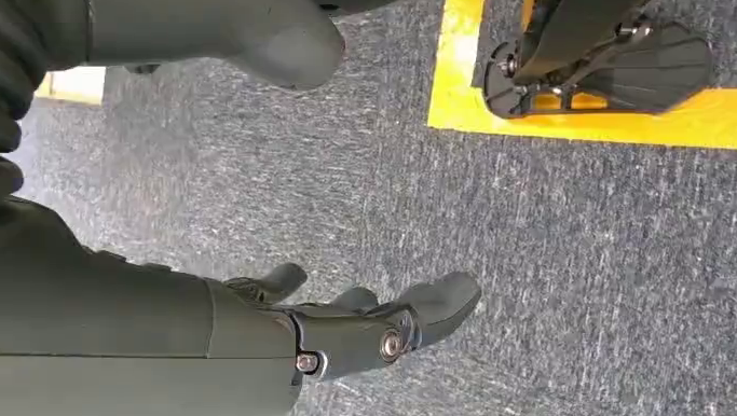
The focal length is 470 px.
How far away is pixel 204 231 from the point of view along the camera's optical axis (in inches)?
43.58

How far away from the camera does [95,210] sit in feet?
4.796

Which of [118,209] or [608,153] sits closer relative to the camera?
[608,153]

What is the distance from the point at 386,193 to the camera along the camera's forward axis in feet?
2.622

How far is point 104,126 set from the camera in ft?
4.695

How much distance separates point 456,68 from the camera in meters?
0.730

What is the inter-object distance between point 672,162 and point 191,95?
3.345 feet

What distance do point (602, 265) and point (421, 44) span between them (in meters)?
0.432

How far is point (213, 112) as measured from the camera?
3.598 ft

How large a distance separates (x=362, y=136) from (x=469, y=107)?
0.667 ft

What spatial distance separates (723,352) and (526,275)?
229 mm

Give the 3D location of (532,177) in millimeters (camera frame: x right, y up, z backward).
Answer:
(227, 42, -657)

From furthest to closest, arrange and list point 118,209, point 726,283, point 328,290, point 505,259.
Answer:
point 118,209 → point 328,290 → point 505,259 → point 726,283

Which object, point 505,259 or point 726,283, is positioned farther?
point 505,259

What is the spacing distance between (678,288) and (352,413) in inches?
21.90

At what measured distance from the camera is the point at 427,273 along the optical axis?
0.752m

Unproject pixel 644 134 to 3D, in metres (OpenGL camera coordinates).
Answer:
(0.334, 0.089, -0.578)

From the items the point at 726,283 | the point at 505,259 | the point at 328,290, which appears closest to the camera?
the point at 726,283

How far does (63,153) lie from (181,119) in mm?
768

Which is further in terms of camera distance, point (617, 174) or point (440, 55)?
point (440, 55)

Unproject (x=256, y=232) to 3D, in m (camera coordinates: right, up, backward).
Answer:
(-0.242, -0.053, -0.994)

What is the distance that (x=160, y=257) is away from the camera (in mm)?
1223

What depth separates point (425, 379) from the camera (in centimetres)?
75.0
